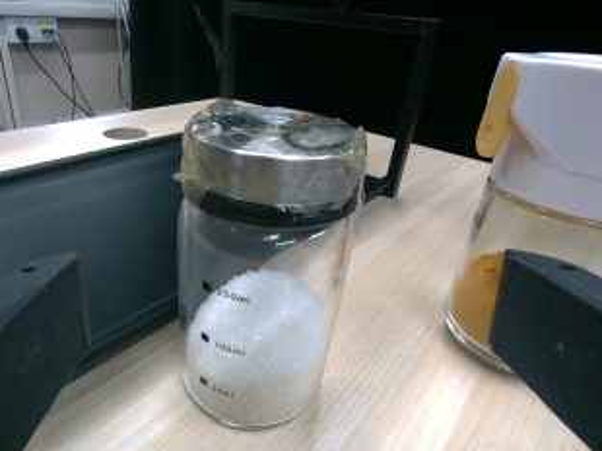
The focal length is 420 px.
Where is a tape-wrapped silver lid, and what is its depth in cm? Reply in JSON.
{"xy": [272, 156], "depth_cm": 10.9}
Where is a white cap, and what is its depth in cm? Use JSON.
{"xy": [573, 125], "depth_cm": 13.7}
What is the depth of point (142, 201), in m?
0.304
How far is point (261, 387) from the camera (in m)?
0.142
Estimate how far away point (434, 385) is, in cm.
17.9
